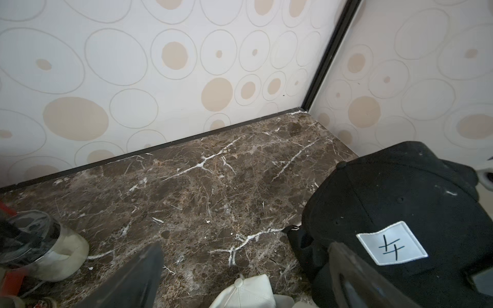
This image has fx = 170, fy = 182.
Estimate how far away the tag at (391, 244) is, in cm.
17.9
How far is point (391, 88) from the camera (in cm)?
52.9
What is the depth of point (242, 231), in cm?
37.4
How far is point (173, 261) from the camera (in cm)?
32.0
